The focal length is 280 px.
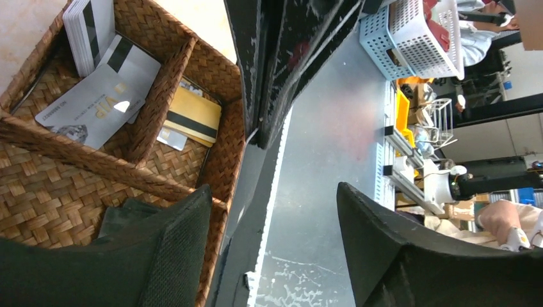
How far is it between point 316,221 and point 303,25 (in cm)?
45.3

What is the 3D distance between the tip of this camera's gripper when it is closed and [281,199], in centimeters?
30.5

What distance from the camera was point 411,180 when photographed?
873mm

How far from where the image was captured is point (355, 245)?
104 millimetres

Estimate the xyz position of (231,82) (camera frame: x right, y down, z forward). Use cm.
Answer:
(-5.5, -8.7, 34.1)

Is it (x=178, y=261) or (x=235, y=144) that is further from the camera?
(x=235, y=144)

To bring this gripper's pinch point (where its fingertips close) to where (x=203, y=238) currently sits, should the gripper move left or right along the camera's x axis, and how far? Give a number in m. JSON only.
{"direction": "left", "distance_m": 0.031}

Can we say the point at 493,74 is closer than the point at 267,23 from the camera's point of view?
No

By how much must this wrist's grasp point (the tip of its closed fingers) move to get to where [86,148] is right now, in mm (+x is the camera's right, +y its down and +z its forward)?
(-138, -23, 50)

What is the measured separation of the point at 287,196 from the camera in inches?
18.13

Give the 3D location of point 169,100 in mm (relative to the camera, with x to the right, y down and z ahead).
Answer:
(-98, -49, 253)

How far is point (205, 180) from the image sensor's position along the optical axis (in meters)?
0.340

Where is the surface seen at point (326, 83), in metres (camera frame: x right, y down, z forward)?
(0.112, -0.155, 0.612)

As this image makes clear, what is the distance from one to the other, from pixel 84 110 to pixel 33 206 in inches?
3.74

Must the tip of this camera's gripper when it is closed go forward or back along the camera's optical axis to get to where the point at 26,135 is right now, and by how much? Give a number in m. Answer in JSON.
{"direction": "forward", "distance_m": 0.044}

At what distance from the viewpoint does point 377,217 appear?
0.315ft

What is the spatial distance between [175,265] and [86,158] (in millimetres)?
181

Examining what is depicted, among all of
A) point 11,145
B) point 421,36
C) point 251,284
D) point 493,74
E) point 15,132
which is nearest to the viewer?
point 15,132

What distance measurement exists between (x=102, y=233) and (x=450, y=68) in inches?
33.35

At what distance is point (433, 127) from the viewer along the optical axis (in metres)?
3.528

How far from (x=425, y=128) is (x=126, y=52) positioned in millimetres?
3772

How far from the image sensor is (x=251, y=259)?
0.385 m

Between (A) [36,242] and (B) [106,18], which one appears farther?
(B) [106,18]

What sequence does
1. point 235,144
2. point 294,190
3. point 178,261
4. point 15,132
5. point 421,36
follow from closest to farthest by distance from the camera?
point 178,261 → point 15,132 → point 235,144 → point 294,190 → point 421,36

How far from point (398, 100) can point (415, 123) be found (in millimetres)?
2560

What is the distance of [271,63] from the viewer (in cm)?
10.6

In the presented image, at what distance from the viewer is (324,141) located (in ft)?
1.872
